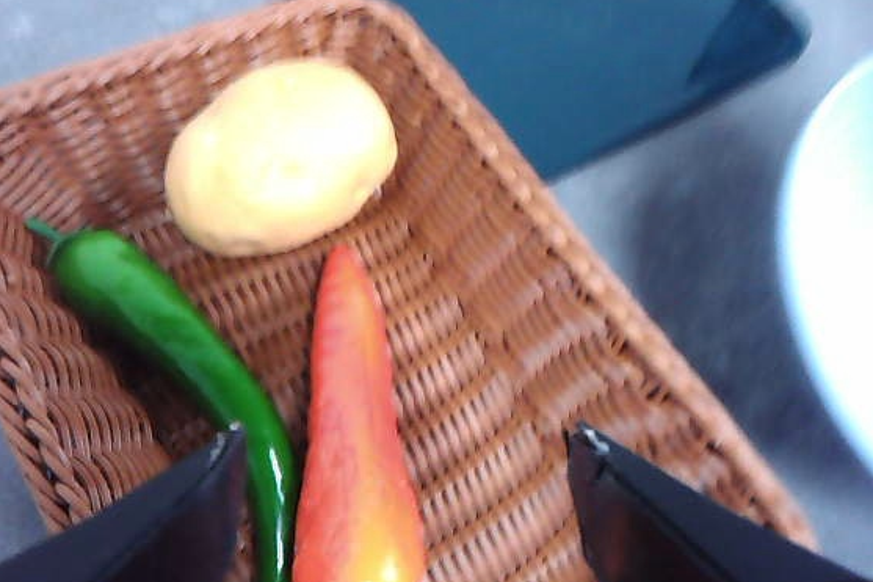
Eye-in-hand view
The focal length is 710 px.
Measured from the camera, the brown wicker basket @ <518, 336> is 28.2 cm away.
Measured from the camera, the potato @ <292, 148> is 25.4 cm away.
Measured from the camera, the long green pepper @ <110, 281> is 25.4 cm away.
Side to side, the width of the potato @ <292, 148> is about 6.4 cm.
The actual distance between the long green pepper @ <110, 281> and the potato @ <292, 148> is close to 8.0 cm.
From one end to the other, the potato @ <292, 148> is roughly 9.1 cm.
